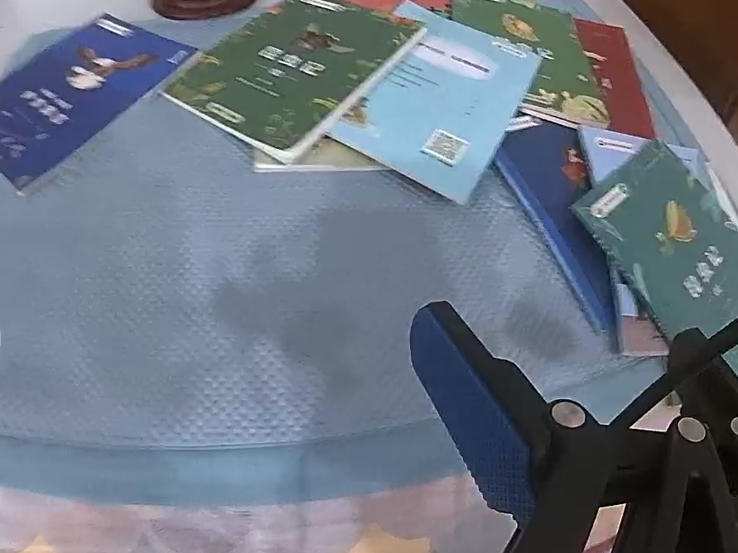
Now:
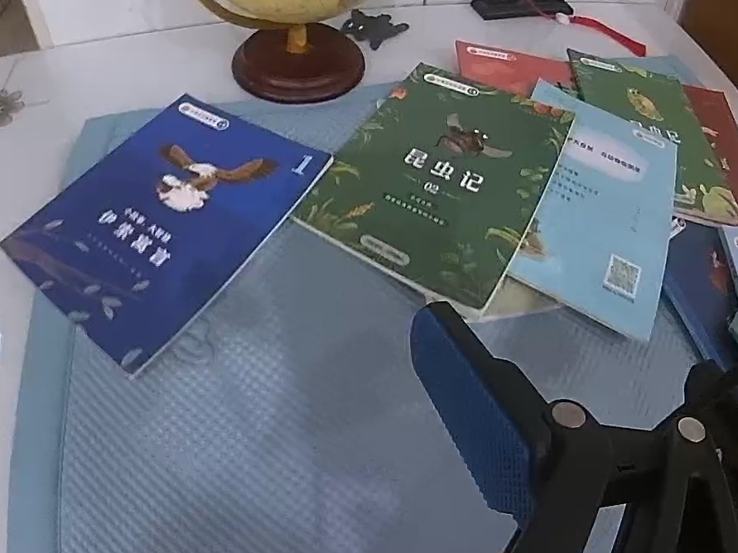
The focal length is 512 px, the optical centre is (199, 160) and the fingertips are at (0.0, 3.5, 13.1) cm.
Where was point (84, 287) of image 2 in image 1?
[1, 139]
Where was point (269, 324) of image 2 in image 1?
[126, 161]
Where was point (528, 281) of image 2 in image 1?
[346, 142]
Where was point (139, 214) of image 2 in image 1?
[51, 92]
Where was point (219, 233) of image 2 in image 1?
[105, 102]
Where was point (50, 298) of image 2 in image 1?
out of view
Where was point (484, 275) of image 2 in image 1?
[298, 129]
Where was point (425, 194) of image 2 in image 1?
[269, 76]
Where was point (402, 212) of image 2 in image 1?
[246, 88]
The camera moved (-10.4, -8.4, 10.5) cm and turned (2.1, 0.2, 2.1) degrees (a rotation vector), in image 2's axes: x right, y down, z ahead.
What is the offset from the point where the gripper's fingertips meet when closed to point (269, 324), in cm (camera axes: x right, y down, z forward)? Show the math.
In image 1: (126, 161)
Lens distortion: small
Without the rotation = (126, 161) rotated by (-2.1, -0.2, -2.1) degrees = (125, 182)
Shift in x = 125 − 269 = -144 px
Pixels from centre = 125 − 199 = -74 px
Depth = (focal length × move right − pixels from centre × move ahead) ÷ shift = (512 × (-10.4) − (-74) × 10.5) ÷ (-144) = (-5324.8 − (-777)) ÷ (-144) = -4547.8 ÷ (-144) = 31.6 cm
Right of the camera ≈ 4.5 cm
Down from the camera ≈ 10.6 cm
From the fingertips = (right, down, depth) − fingertips = (4.5, 10.6, 31.6) − (0.0, 3.5, 13.1) = (4.5, 7.1, 18.5) cm
Is that point where the fingertips would close? no
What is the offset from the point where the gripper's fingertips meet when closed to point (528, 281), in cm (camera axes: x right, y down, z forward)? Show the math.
In image 1: (346, 142)
Lens distortion: too large to triangulate
Estimated depth ≈ 27.8 cm
Right of the camera ≈ 21.5 cm
Down from the camera ≈ 8.0 cm
From the fingertips = (right, down, depth) − fingertips = (21.5, 8.0, 27.8) − (0.0, 3.5, 13.1) = (21.5, 4.5, 14.7) cm
Is that point where the fingertips would close? no
